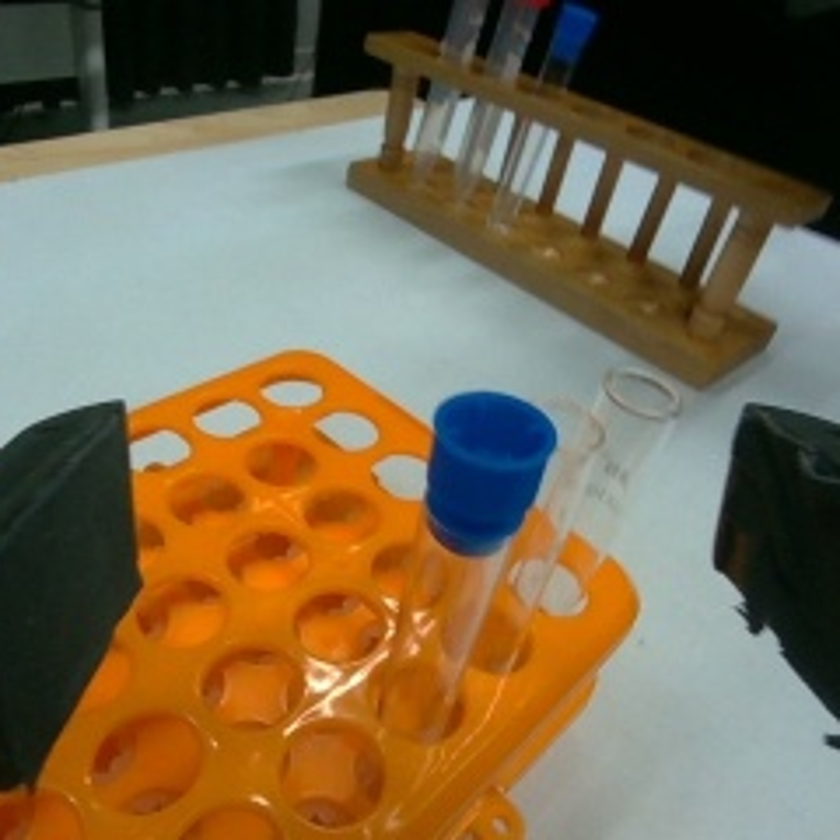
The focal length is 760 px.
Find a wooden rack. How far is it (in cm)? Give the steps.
Position in the image: (670, 309)
Edge pixels: (532, 287), (604, 105)
Span in pixels = sqrt((604 - 532)**2 + (287 - 105)**2) = 196 px
Real span ~ 8.8 cm
Distance from the camera = focal length * real span / span in pixels = 760 * 8.8 / 196 = 34.1 cm
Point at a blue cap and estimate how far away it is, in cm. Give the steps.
Position in the image: (495, 428)
Edge pixels: (478, 553), (500, 393)
Span in pixels = sqrt((500 - 478)**2 + (553 - 393)**2) = 162 px
Real span ~ 2.2 cm
Distance from the camera = focal length * real span / span in pixels = 760 * 2.2 / 162 = 10.3 cm
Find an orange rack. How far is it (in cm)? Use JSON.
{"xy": [225, 743], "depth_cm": 13.3}
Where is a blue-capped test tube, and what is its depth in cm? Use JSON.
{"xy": [523, 131], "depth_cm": 36.9}
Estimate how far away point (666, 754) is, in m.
0.20
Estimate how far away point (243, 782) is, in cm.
12.9
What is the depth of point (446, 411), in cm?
10.4
